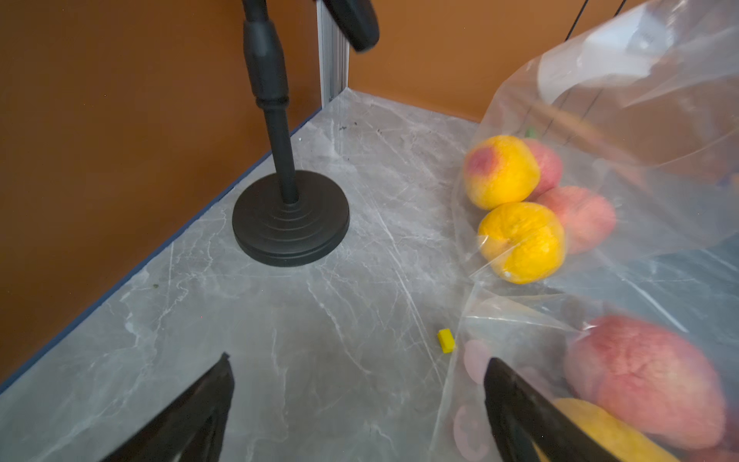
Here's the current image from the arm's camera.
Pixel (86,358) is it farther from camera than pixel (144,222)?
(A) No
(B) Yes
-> (A) No
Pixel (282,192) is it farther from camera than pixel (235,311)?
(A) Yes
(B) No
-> (A) Yes
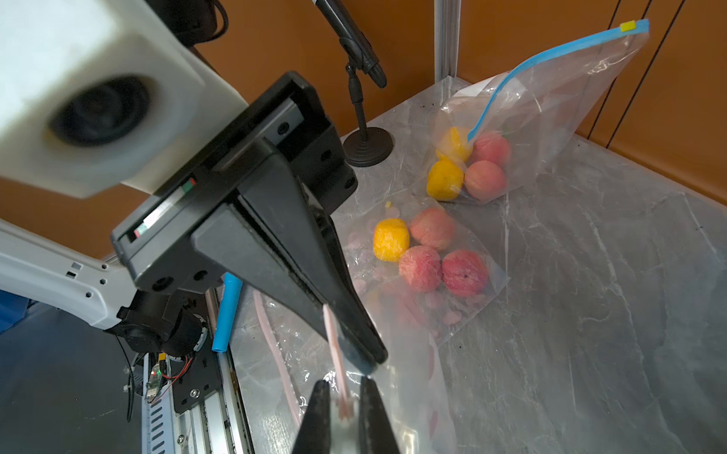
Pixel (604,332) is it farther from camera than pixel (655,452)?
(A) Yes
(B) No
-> (A) Yes
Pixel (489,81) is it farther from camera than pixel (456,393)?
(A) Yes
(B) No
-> (A) Yes
